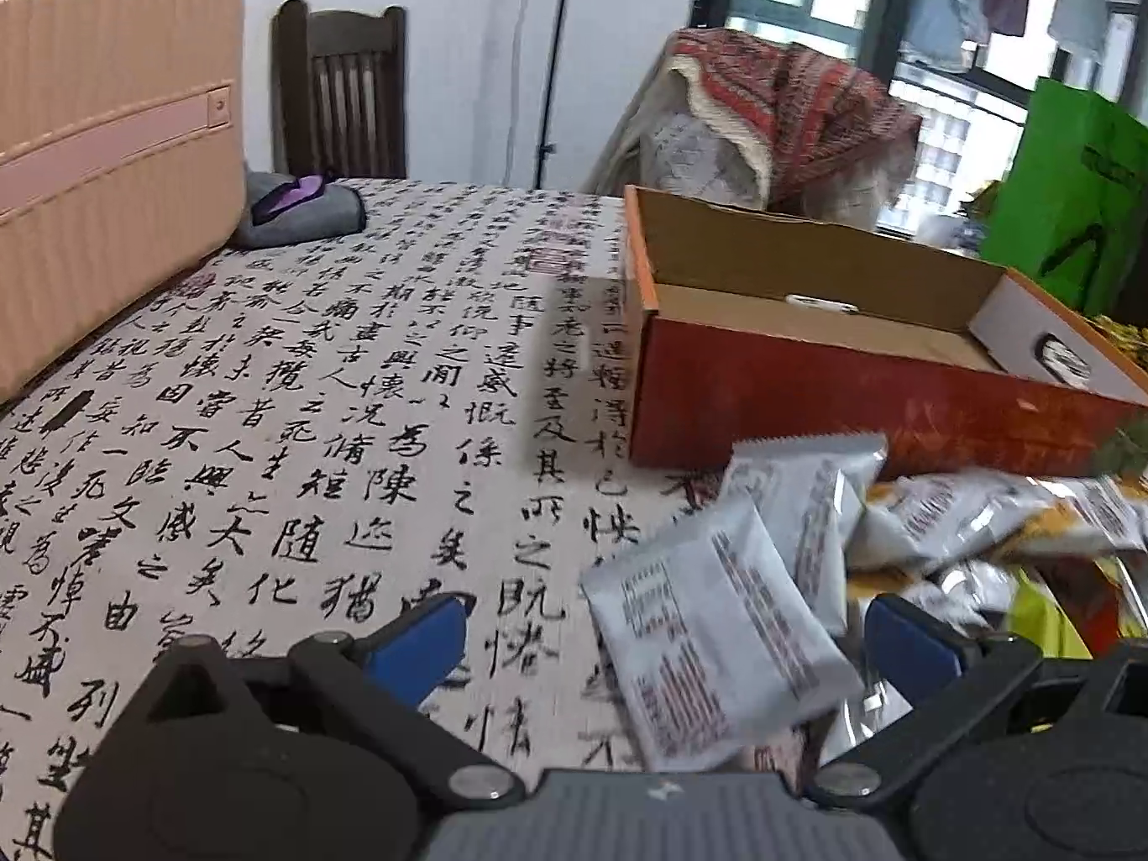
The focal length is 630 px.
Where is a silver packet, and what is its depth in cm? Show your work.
Position in the image: (714, 641)
Edge pixels: (617, 685), (799, 592)
Span in the image = sqrt((799 - 617)**2 + (685 - 592)**2) = 204 px
Real span ~ 6.0 cm
Distance from the camera = focal length * real span / span in the image = 630 * 6.0 / 204 = 18.5 cm
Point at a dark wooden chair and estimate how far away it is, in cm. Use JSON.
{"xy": [340, 91], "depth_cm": 75.0}
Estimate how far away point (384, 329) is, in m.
0.337
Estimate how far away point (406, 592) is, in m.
0.194
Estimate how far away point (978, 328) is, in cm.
48.5
